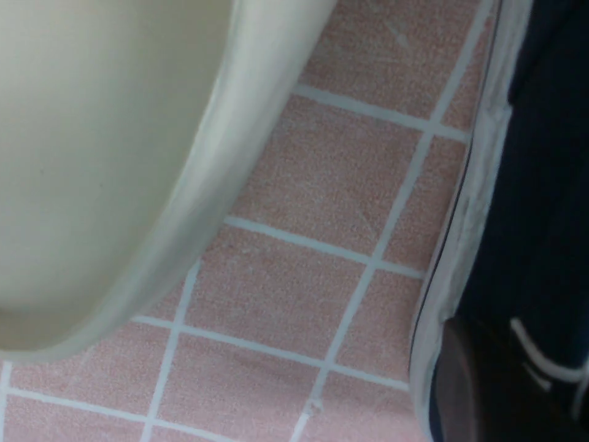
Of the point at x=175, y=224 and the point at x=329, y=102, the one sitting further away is the point at x=329, y=102.
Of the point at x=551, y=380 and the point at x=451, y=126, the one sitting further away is the point at x=451, y=126.
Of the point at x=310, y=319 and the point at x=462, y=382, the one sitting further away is the point at x=310, y=319.
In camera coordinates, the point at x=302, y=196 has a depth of 153 mm.
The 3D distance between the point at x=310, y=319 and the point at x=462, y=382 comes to 71 mm.
